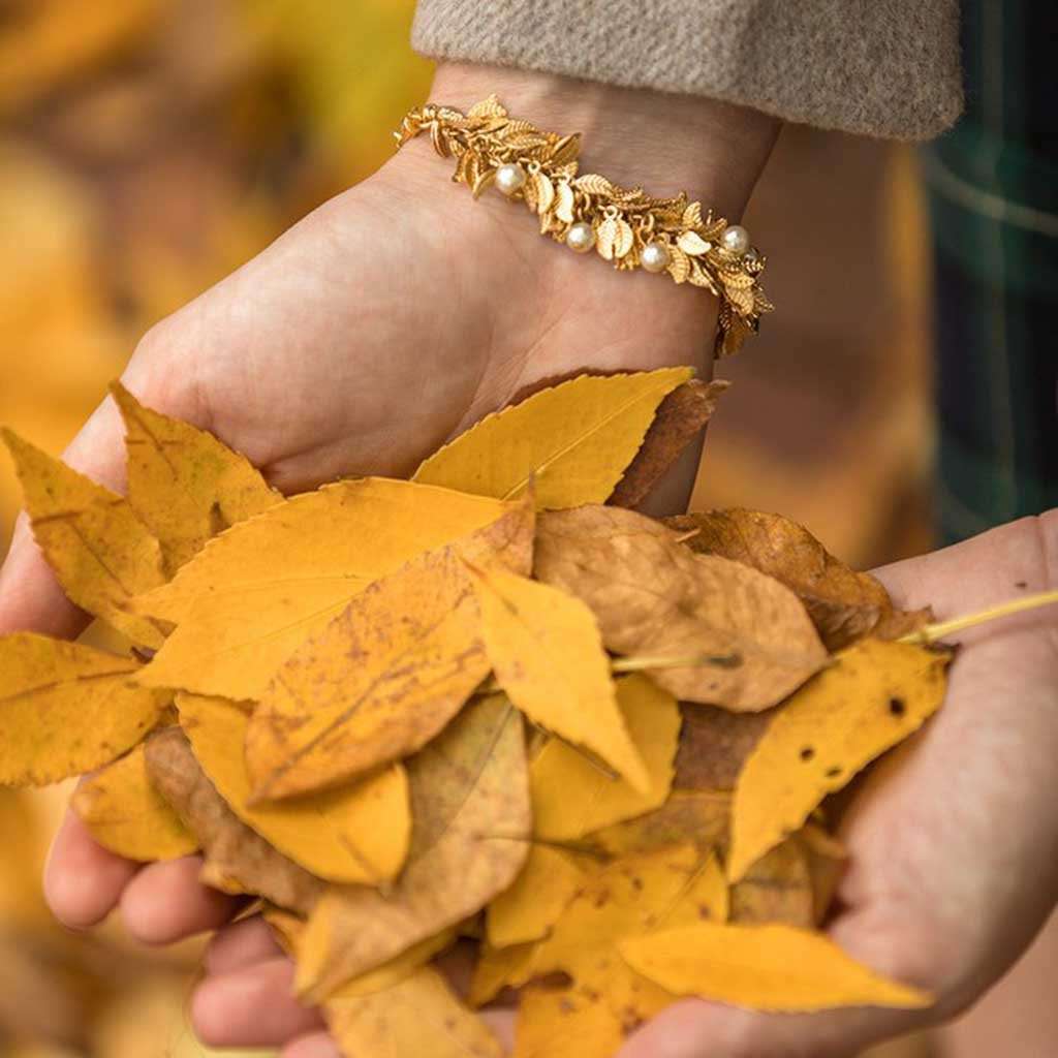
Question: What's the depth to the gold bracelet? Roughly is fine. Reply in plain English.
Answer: Depth: 37 cm.

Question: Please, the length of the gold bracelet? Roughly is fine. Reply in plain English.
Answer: 7 cm, roughly.

